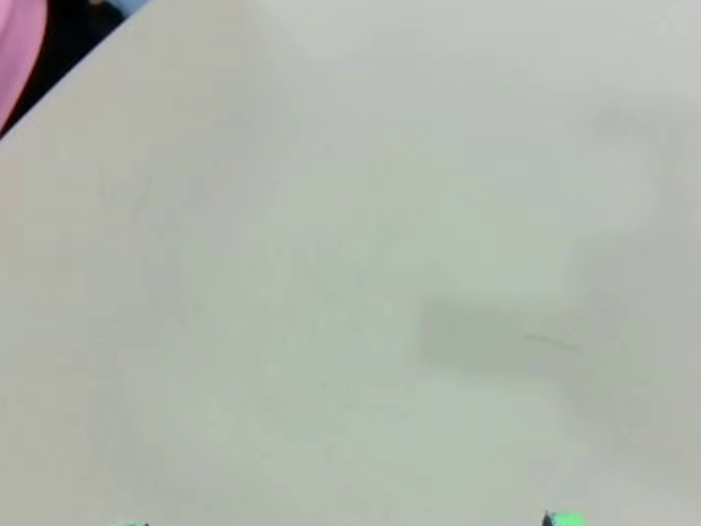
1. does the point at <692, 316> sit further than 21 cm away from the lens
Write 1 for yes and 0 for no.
1
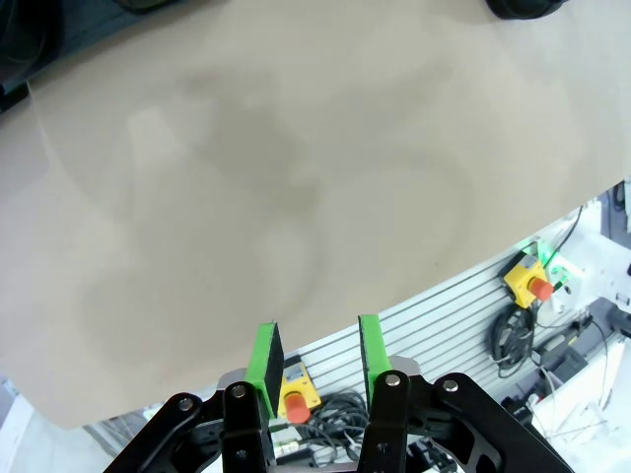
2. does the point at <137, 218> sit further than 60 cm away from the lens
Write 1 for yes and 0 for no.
0
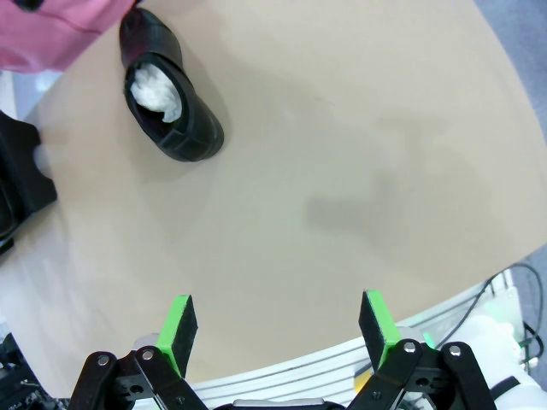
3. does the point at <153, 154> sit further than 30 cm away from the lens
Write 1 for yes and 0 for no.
1
